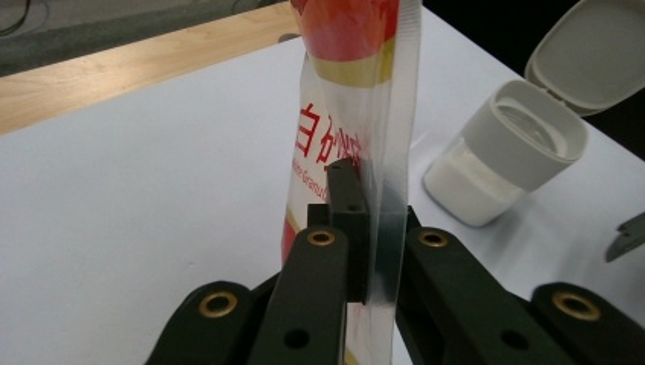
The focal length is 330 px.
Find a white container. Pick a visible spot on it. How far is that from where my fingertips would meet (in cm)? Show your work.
Where the fingertips would meet: pixel (352, 201), depth ≈ 11.2 cm
White container: pixel (521, 140), depth ≈ 22.3 cm
Forward = object depth - fingertip depth = 22.3 - 11.2 = 11.1 cm
Right of the fingertips ≈ 12.5 cm
Down from the fingertips ≈ -3.5 cm
Total distance = √(forward² + right² + down²) = √(11.1² + 12.5² + (-3.5)²) = 17.1 cm
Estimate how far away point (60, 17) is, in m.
1.245
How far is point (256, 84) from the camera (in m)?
0.331
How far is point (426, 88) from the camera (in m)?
0.411
